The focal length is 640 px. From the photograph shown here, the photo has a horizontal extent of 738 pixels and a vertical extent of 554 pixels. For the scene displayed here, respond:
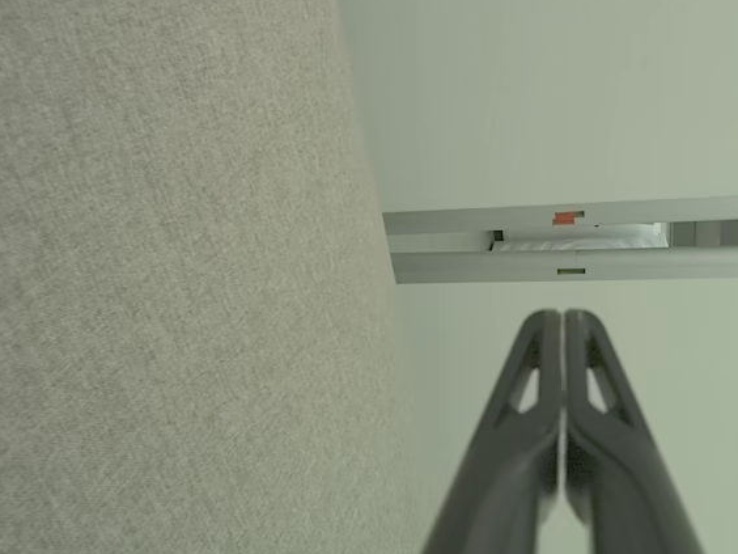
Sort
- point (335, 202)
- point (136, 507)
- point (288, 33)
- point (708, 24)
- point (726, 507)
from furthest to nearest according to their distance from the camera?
point (726, 507) → point (708, 24) → point (335, 202) → point (288, 33) → point (136, 507)

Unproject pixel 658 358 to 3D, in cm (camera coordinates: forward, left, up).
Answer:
(74.6, -36.2, -10.2)

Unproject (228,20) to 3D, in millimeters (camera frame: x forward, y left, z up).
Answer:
(279, 54, 103)

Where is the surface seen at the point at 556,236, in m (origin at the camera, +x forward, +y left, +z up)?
(0.720, -0.217, 0.050)

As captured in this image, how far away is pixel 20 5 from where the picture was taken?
0.626 feet

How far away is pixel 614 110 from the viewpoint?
626 mm

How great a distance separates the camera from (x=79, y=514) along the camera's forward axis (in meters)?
0.202

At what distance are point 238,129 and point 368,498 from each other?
226 mm

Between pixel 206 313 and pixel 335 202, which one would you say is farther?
pixel 335 202

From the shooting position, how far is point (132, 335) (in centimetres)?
22.3

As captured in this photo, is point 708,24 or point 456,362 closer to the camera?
point 708,24

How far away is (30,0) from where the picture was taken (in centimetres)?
19.3

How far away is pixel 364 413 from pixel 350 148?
0.523ft

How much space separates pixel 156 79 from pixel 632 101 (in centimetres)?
51.7

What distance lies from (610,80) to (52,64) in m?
0.544

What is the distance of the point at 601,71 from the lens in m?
0.612

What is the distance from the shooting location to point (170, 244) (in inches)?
9.49

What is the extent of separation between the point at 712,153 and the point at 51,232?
0.615 metres

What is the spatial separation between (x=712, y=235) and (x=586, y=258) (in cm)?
14.9

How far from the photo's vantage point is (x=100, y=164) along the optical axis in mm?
213

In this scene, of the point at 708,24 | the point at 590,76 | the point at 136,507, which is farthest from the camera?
the point at 590,76

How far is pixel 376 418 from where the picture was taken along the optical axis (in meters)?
0.411
